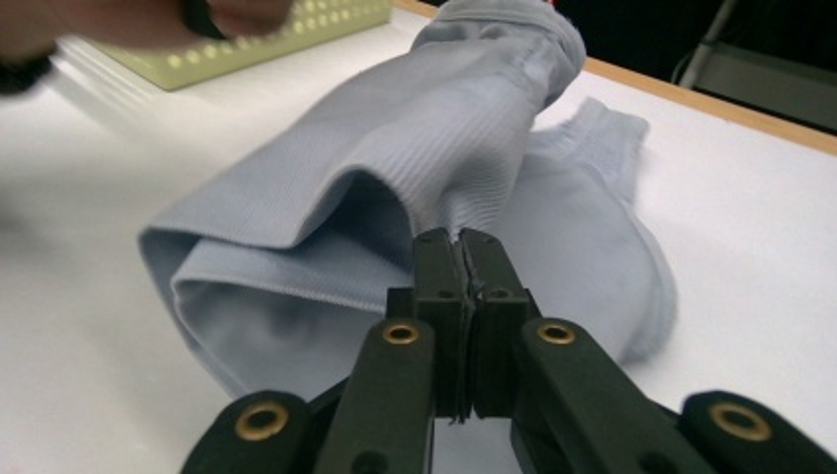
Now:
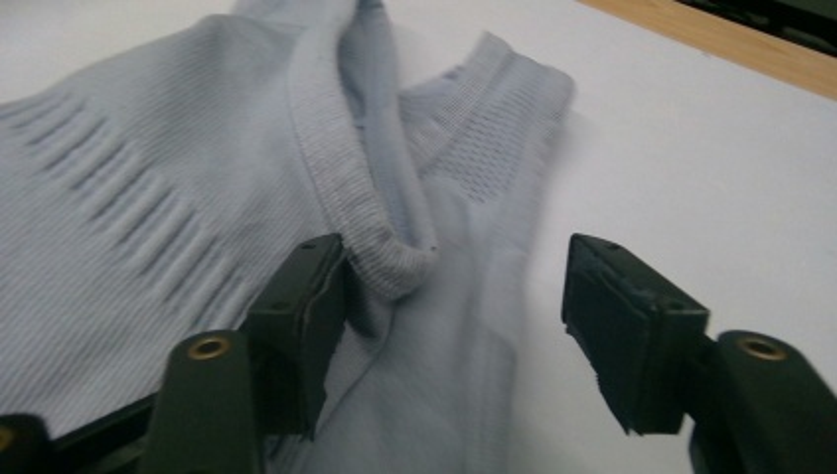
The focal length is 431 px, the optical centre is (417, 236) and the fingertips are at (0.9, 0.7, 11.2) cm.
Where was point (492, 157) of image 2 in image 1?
[605, 155]
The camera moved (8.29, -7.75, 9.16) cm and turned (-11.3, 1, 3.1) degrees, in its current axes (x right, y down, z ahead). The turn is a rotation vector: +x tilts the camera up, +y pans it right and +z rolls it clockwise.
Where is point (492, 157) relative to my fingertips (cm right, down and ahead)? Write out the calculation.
In image 1: (605, 155)
Lens distortion: small
Without the rotation = (605, 155) rotated by (11.3, -1, -3.1) degrees = (600, 53)
Shift in x = 600 - 492 = 108 px
Pixels from centre = 600 - 417 = 183 px
Depth = (focal length × move right - pixels from centre × move ahead) / shift = (431 × 8.29 - 183 × 9.16) / 108 = (3572.99 - 1676.28) / 108 = 1896.71 / 108 = 17.6 cm
Right of the camera = (x - centre x) × depth / focal length = (492 - 417) × 17.6 / 431 = 3.1 cm
Down from the camera = (y - centre y) × depth / focal length = (157 - 236) × 17.6 / 431 = -3.2 cm
From the fingertips = (right, down, depth) - fingertips = (3.1, -3.2, 17.6) - (0.9, 0.7, 11.2) = (2.2, -3.9, 6.4) cm
Between the fingers? no
